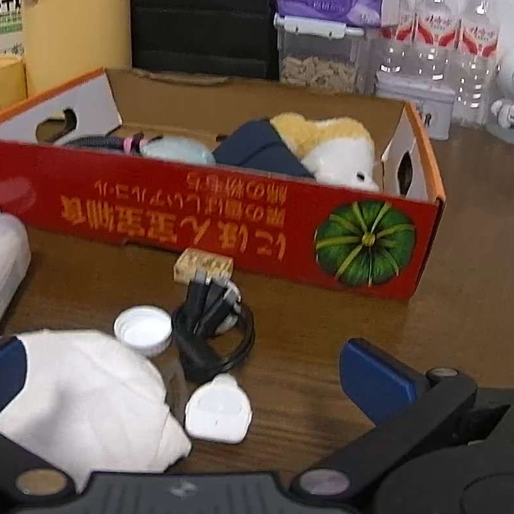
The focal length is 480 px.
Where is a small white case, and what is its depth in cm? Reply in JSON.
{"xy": [217, 414], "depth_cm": 19.5}
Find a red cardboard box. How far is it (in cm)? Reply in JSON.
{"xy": [184, 206], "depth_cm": 29.0}
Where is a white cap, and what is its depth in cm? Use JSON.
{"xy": [143, 330], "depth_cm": 24.4}
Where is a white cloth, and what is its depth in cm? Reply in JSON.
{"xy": [87, 397], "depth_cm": 19.2}
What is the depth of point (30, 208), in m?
0.34
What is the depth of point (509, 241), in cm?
33.5
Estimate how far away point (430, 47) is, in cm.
56.5
